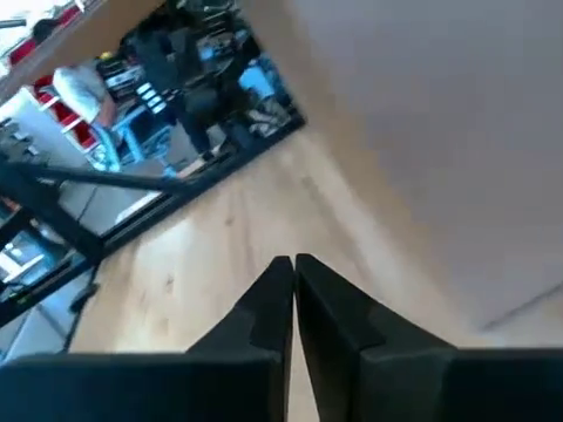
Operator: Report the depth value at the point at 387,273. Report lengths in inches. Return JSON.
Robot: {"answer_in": 13.4}
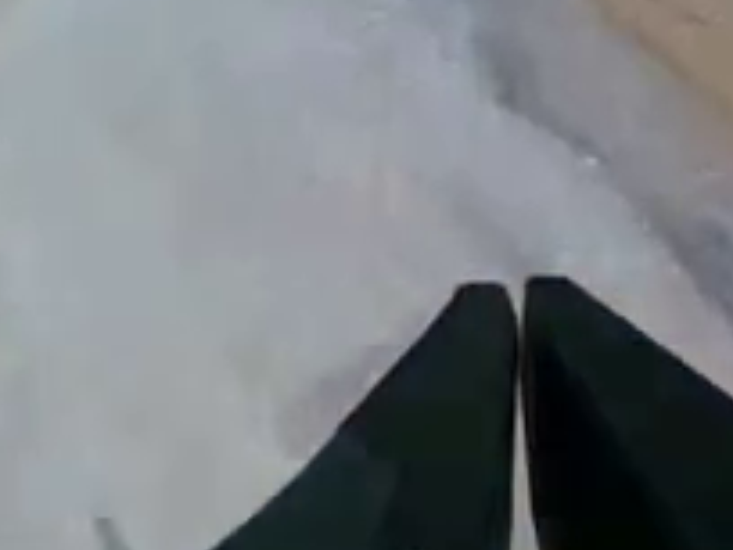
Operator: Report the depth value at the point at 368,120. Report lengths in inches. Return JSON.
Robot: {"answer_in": 12.1}
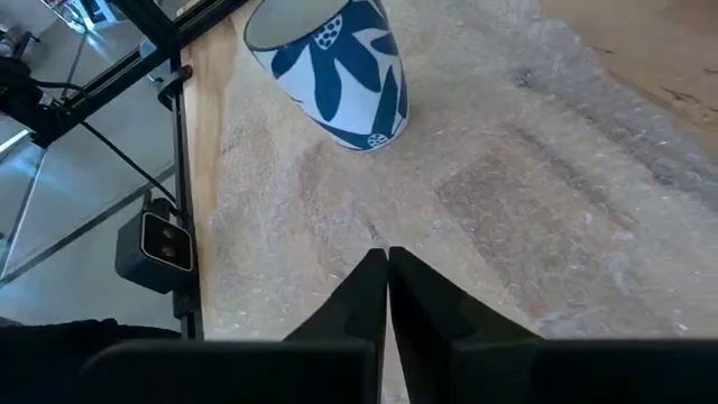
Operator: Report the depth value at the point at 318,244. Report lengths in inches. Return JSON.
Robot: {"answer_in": 9.9}
